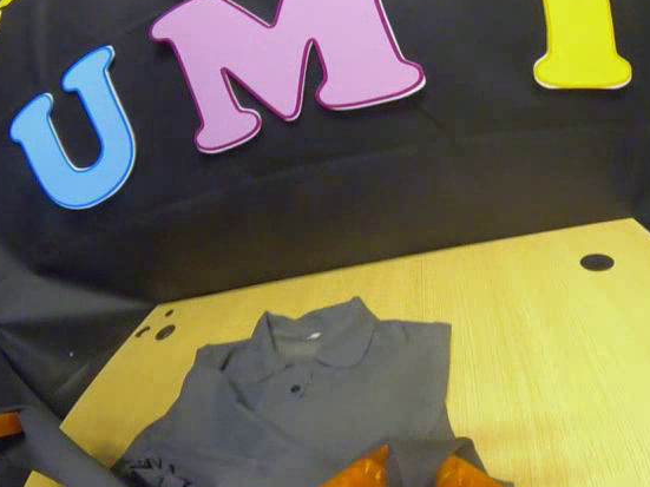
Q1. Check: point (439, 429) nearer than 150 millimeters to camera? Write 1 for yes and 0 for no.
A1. 0

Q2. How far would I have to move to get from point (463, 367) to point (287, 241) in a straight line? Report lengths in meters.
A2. 0.418 meters.

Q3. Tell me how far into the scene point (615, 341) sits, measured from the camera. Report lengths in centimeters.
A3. 32.8 centimeters.

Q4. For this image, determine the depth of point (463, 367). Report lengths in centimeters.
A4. 39.6 centimeters.

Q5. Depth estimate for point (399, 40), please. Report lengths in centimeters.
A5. 44.1 centimeters.

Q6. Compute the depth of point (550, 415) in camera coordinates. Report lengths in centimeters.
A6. 28.0 centimeters.

